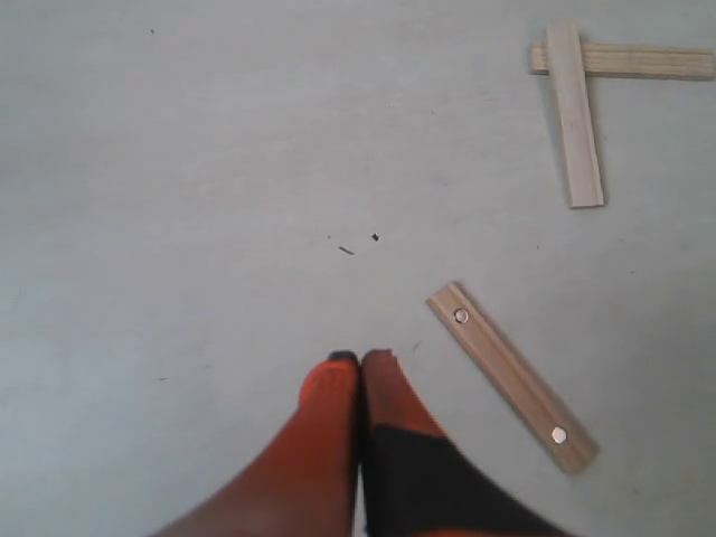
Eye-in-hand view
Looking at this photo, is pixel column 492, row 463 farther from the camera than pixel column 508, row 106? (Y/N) N
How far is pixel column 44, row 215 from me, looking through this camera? 29.1 cm
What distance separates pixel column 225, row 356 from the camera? 27.6 cm
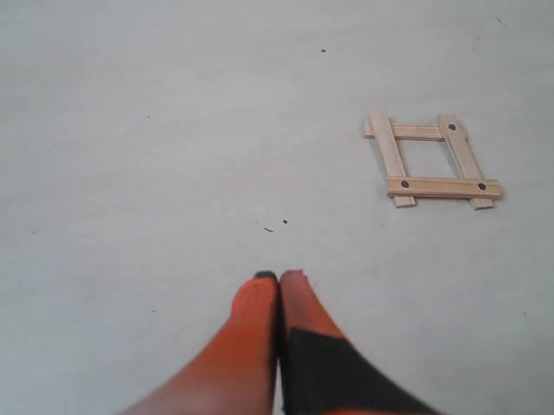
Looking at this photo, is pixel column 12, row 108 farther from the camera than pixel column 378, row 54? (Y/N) N
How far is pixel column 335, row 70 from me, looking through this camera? 49.9 cm
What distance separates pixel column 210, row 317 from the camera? 32.7 cm
